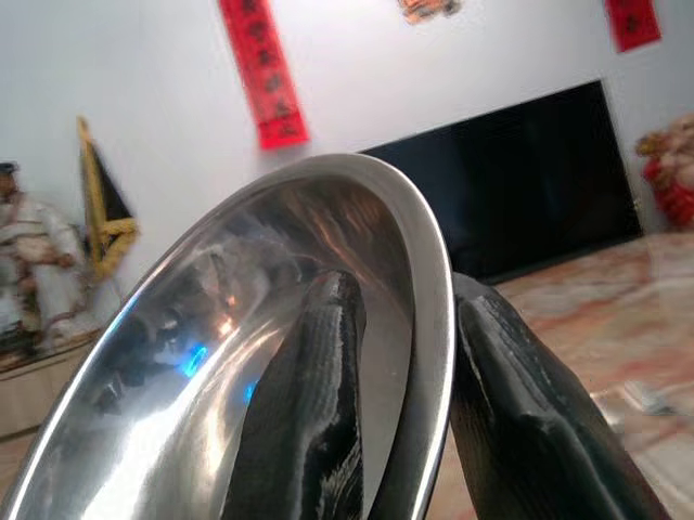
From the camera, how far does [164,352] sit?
187 millimetres

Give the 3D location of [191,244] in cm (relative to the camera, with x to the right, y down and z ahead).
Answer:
(-6.6, -0.4, 18.7)

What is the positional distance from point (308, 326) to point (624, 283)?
0.998 metres

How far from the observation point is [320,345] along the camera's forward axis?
0.226 ft

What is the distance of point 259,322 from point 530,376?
139 mm

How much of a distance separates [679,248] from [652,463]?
0.853 m

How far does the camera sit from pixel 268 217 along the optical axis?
0.172 metres

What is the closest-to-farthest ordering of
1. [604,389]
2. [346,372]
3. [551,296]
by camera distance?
[346,372]
[604,389]
[551,296]

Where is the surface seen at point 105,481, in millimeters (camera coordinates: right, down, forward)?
(-90, 86, 164)

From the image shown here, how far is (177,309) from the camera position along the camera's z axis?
189mm

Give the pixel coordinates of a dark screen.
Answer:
(519,195)

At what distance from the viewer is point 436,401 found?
0.218 ft

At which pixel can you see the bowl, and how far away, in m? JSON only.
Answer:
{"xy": [206, 378], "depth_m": 0.185}

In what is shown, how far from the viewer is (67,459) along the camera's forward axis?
6.40 inches

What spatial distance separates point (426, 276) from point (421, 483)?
36 mm

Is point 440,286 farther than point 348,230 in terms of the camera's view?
No

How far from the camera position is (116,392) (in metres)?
0.180

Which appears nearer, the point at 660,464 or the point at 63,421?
the point at 63,421

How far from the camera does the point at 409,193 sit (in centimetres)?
10.7
